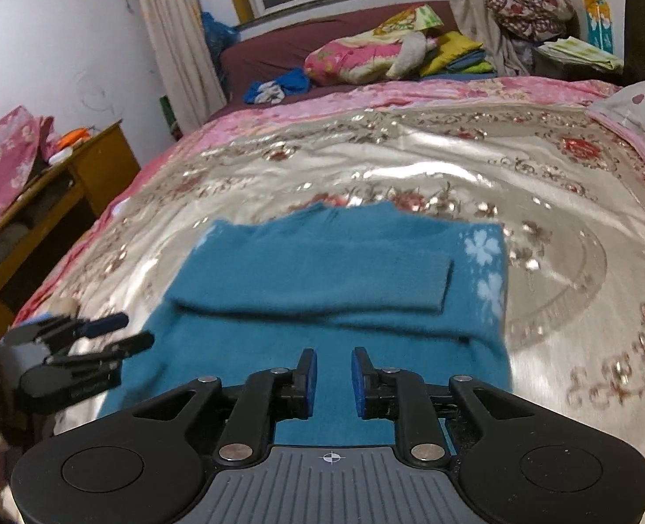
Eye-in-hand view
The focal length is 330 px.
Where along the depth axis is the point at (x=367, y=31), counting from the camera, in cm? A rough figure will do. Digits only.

158

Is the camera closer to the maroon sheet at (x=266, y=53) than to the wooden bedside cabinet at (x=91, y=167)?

no

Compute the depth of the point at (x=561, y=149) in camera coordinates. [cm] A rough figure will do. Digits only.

50

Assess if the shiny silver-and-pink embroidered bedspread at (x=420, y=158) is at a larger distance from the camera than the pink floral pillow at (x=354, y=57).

no

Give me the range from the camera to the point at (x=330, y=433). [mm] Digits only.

238

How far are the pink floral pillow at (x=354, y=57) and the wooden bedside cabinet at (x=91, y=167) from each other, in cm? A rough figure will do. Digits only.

137

